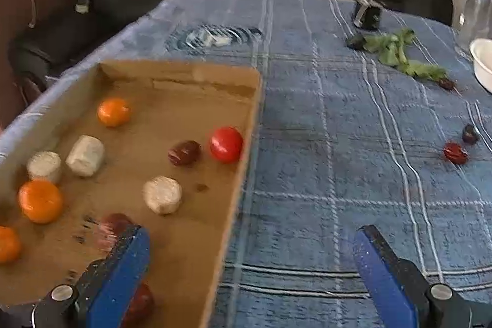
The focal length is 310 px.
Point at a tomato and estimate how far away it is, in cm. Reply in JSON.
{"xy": [227, 141], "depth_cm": 25.4}
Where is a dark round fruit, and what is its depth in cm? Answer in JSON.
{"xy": [470, 134], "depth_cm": 29.9}
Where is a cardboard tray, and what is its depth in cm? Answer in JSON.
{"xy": [179, 100], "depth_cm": 32.9}
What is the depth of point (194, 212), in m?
0.226
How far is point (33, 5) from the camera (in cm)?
110.6
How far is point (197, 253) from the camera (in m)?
0.200
